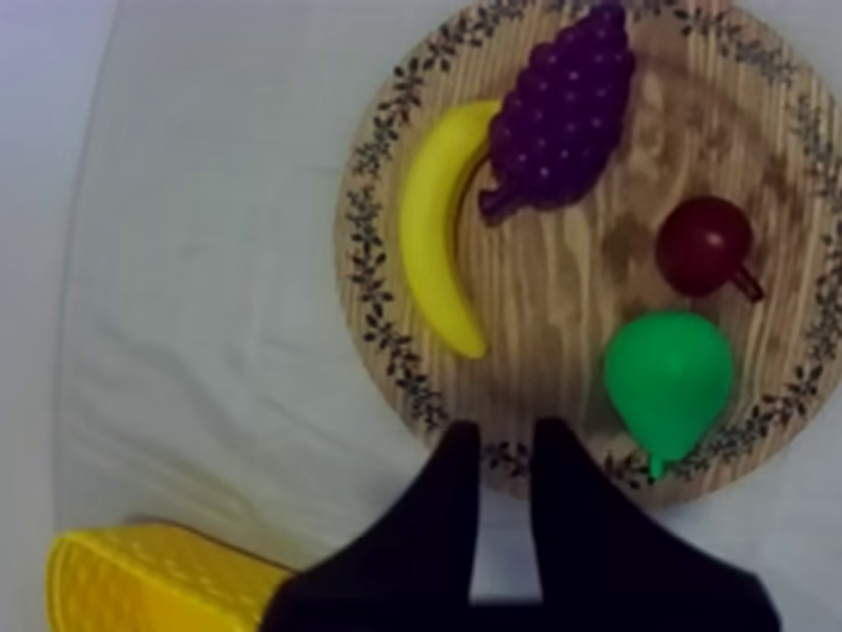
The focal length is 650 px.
Grasp planning: width of the pear at pixel 669,379? Answer in a sentence. -> The pear at pixel 669,379 has a width of 7.0cm.
How far is the pear at pixel 669,379 to the basket at pixel 150,579? Answer in a sentence. -> The direct distance between the pear at pixel 669,379 and the basket at pixel 150,579 works out to 34.6cm.
Depth to the pear at pixel 669,379, please. Answer in a sentence. -> From the look of it, the pear at pixel 669,379 is 33.2cm from the camera.
